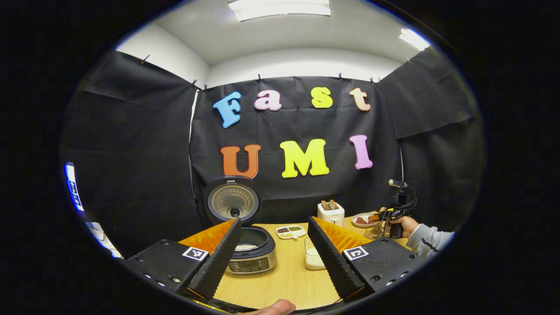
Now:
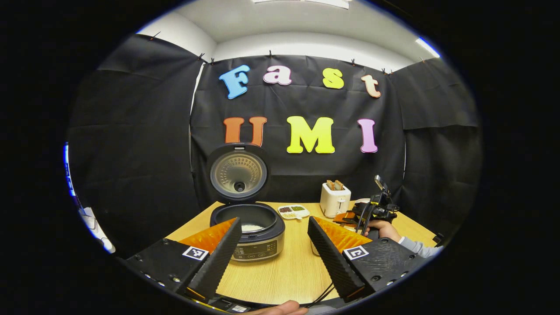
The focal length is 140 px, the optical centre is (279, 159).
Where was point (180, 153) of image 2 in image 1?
[181, 180]
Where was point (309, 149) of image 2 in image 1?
[303, 173]
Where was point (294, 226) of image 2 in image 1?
[289, 245]
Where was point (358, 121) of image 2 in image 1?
[351, 139]
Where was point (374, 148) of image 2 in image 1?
[369, 164]
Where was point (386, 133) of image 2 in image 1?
[380, 145]
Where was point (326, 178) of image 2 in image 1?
[321, 198]
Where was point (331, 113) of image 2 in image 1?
[322, 134]
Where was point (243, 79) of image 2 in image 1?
[236, 107]
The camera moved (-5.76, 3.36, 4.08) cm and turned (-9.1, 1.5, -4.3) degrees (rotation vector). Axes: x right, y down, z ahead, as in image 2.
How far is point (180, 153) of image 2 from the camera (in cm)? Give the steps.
Match in image 1: (181, 180)
Lens distortion: too large to triangulate
Depth by eye ≈ 77.6 cm
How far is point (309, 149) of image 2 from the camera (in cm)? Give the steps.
Match in image 1: (303, 173)
Lens distortion: small
Without the rotation = (303, 173) rotated by (9.1, -1.5, 4.3) degrees = (299, 152)
Disparity in x = 299 − 309 = -10 px
Pixels from centre = 299 − 279 = 20 px
Depth = (focal length × move right − pixels from centre × move ahead) / disparity = (140 × (-5.76) − 20 × 4.08) / (-10) = (-806.4 − 81.6) / (-10) = -888 / (-10) = 88.8 cm
